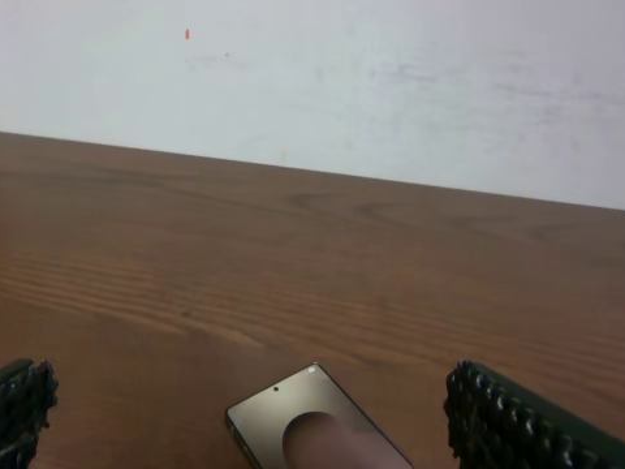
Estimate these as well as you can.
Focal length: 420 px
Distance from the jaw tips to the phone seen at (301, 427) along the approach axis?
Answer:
10.5 centimeters
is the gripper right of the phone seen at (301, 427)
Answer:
no
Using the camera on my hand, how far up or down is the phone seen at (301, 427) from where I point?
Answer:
14.2 centimeters down
